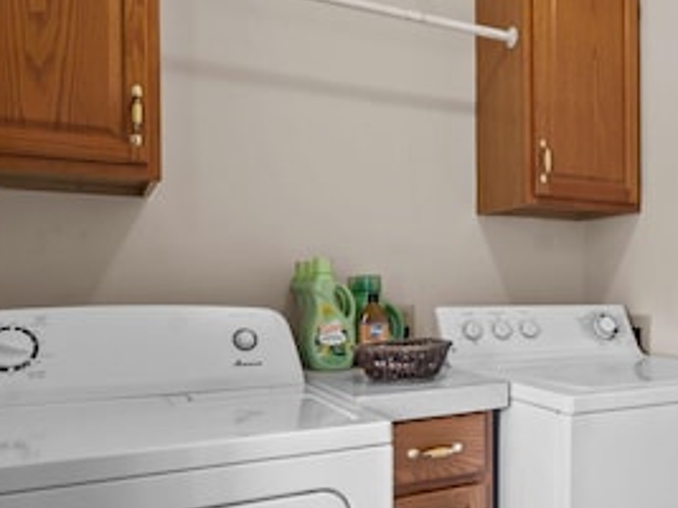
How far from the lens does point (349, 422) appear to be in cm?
120

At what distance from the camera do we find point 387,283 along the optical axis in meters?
2.19

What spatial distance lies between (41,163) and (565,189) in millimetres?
1395

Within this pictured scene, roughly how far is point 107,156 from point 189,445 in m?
0.79

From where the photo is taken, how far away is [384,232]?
2200 millimetres

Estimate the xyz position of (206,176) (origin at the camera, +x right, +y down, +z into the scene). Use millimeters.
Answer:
(-347, -215, 2059)

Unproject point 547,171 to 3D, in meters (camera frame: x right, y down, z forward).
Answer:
(0.66, -0.26, 2.00)

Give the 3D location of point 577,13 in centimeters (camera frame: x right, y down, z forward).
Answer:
(79, -78, 208)

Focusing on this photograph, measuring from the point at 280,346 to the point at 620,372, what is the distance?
91 cm

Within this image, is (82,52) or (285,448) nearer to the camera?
(285,448)

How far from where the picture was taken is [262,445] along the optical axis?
1132 mm

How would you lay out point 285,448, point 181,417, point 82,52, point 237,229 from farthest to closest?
point 237,229 → point 82,52 → point 181,417 → point 285,448

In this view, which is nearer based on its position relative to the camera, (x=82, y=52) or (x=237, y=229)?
(x=82, y=52)

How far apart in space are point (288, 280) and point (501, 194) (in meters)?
0.74

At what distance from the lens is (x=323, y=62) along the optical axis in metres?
2.17

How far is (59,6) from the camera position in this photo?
162 centimetres

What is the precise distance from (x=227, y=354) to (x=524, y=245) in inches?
46.7

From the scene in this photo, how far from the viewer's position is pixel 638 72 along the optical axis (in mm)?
2145

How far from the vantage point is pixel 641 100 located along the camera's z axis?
2140 mm

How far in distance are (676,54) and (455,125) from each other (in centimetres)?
77

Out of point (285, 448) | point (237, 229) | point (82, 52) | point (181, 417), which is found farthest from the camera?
point (237, 229)

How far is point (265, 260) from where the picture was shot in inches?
82.2

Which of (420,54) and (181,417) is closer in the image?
(181,417)
